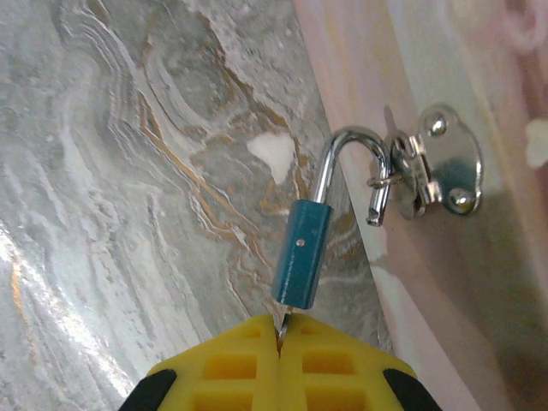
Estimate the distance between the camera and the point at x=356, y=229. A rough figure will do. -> The depth is 0.14 m.
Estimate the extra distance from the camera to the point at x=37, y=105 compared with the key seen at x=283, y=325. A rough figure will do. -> By about 0.05 m.
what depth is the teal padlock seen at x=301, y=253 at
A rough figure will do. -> I'd estimate 0.08 m.
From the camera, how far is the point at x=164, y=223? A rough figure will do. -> 0.13 m.
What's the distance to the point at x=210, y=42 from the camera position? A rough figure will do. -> Close to 0.14 m.
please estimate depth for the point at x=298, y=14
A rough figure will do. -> The point at x=298, y=14 sits about 0.14 m away.
